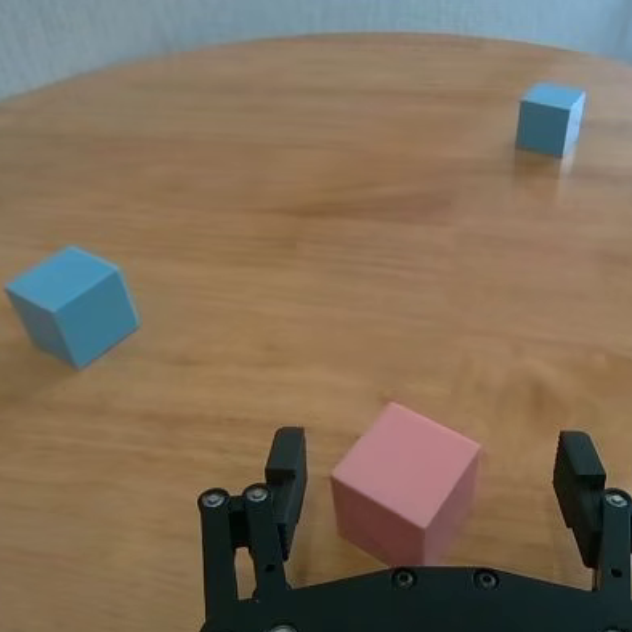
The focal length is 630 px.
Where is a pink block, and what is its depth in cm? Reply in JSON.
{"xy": [405, 482], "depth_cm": 16.4}
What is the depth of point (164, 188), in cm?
34.8
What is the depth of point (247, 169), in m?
0.363
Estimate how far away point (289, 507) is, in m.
0.152
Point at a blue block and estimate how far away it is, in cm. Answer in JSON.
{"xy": [72, 302], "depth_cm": 22.6}
